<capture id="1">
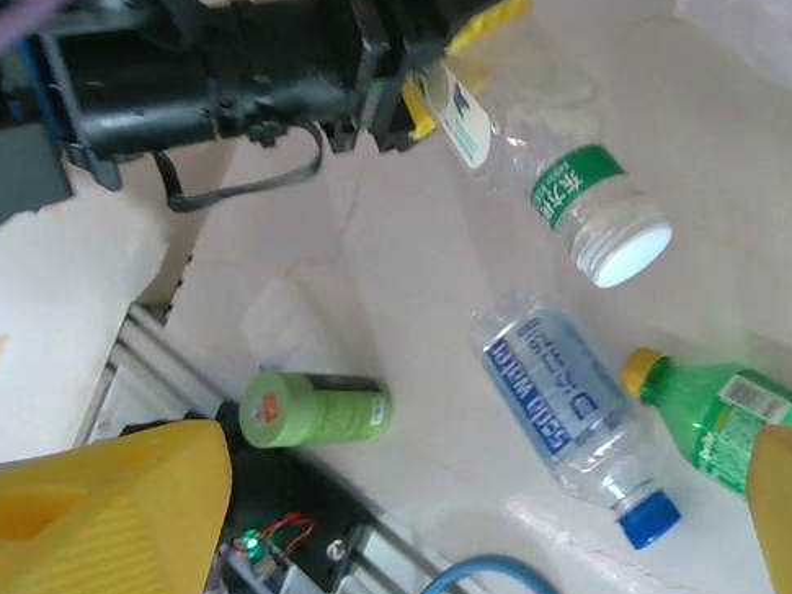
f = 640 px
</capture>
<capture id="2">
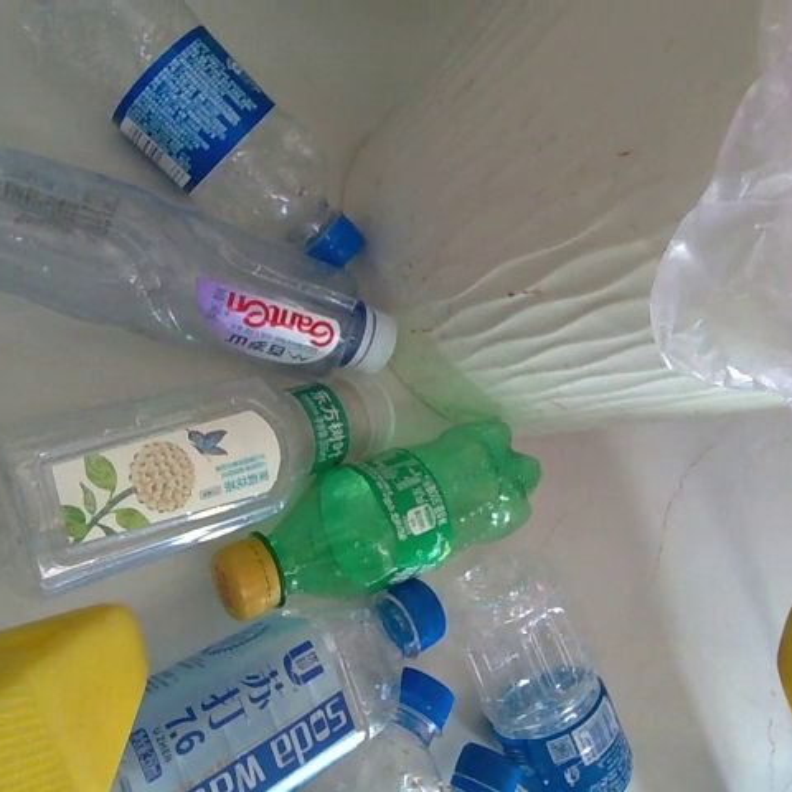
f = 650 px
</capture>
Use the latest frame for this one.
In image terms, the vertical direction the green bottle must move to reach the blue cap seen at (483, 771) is down.
